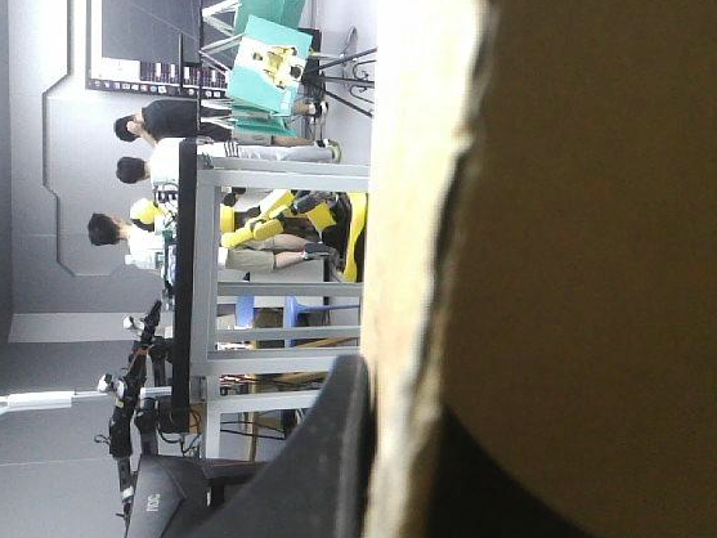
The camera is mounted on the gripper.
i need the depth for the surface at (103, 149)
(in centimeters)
547.4 cm
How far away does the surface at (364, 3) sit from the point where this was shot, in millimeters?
4061 mm
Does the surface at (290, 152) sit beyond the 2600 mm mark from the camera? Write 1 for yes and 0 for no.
1
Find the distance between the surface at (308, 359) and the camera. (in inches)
78.7 in
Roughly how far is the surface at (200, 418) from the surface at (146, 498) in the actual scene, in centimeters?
48.6 cm
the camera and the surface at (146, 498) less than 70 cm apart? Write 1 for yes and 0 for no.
0
